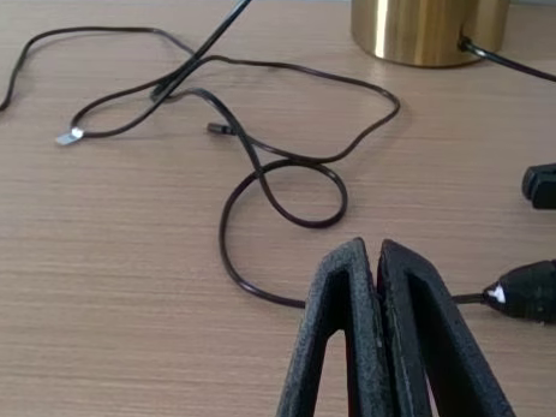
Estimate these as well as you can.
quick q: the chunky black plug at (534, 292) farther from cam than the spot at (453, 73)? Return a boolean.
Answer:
False
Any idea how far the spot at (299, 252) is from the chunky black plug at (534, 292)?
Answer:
126 millimetres.
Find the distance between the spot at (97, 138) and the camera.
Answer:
508 millimetres.
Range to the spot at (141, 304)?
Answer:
391 millimetres.
